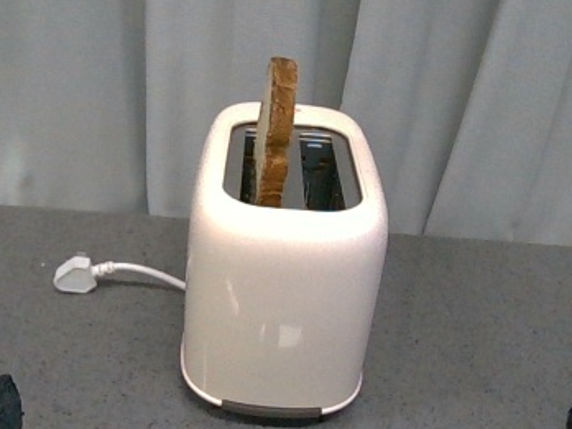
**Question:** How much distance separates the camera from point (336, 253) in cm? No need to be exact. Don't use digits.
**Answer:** Forty centimetres.

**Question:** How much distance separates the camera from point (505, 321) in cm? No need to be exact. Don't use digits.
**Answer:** Sixty-one centimetres.

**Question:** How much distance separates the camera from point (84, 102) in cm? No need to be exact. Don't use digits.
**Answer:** Sixty-seven centimetres.

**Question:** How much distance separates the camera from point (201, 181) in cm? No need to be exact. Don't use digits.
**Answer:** Forty-three centimetres.

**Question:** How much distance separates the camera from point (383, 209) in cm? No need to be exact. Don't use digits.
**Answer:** Forty-three centimetres.

